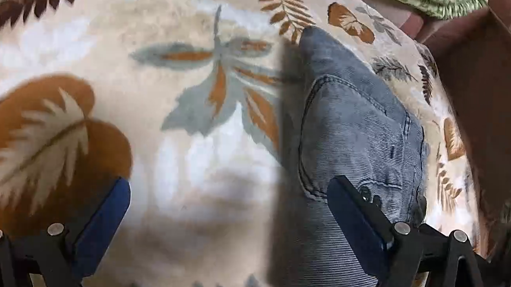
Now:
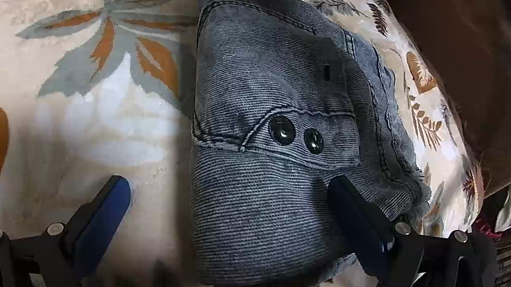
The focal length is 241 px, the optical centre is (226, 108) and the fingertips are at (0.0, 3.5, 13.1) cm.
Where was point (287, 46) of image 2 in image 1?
[372, 128]
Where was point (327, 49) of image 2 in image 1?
[395, 132]
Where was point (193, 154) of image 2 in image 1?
[304, 203]
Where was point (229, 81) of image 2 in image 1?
[338, 154]
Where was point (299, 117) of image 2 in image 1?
[372, 186]
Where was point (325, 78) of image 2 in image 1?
[390, 156]
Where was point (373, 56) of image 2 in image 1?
[420, 135]
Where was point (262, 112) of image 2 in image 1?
[356, 182]
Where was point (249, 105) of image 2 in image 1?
[350, 176]
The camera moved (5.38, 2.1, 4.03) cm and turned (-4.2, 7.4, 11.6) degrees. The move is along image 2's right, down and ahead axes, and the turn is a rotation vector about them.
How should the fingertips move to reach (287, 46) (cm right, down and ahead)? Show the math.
Match in image 1: (372, 128)
Lens distortion: too large to triangulate
Depth: about 15.0 cm
Right of the camera: about 4.0 cm
Down from the camera: about -4.1 cm
From the fingertips = (right, down, depth) - fingertips = (4.0, -4.1, 15.0) - (0.0, 3.5, 13.1) = (4.0, -7.6, 1.9) cm
Between the fingers? no
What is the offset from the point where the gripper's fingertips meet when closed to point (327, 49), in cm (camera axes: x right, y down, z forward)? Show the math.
Match in image 1: (395, 132)
Lens distortion: too large to triangulate
Depth: about 16.6 cm
Right of the camera: about 7.6 cm
Down from the camera: about -4.5 cm
From the fingertips = (right, down, depth) - fingertips = (7.6, -4.5, 16.6) - (0.0, 3.5, 13.1) = (7.6, -8.0, 3.5) cm
Between the fingers? no
